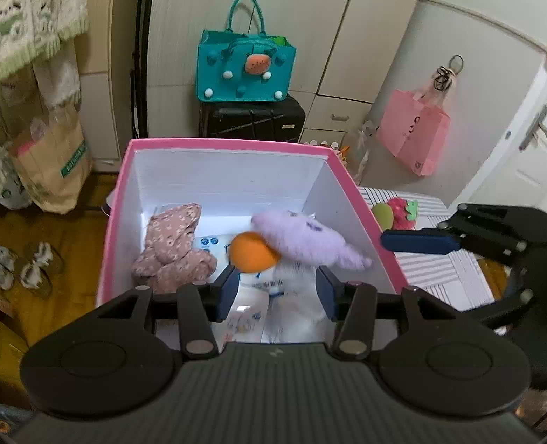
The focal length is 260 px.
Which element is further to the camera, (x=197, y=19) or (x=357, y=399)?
(x=197, y=19)

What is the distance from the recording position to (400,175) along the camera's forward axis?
3.349 feet

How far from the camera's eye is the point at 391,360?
4.8 centimetres

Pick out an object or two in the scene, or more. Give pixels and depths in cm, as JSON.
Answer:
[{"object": "teal bag", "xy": [244, 73], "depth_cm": 66.8}, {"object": "striped tabletop", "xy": [446, 270], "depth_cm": 34.2}, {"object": "strawberry toy", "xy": [401, 212], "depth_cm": 34.9}, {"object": "black suitcase", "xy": [252, 121], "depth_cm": 77.4}, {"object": "purple plush toy", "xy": [308, 241], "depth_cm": 20.7}, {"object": "orange ball", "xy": [252, 257], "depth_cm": 22.3}]

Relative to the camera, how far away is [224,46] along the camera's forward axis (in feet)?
1.892

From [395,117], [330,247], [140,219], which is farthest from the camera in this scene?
[395,117]

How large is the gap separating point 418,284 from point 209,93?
714 mm

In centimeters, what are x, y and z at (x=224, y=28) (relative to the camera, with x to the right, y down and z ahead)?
(-15.8, -62.3, 66.4)

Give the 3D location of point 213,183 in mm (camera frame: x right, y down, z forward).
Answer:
(-60, -38, 256)

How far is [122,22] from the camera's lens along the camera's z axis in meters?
0.640

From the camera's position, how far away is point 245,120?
0.762 metres

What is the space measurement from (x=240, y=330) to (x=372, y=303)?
0.455ft

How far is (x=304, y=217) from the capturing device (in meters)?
0.216

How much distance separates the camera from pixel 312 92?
0.993 metres

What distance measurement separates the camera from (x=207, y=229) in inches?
11.01

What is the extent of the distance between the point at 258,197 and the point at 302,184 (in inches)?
1.97

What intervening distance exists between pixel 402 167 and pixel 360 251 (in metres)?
0.952

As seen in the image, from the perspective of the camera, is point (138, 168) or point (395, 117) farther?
point (395, 117)
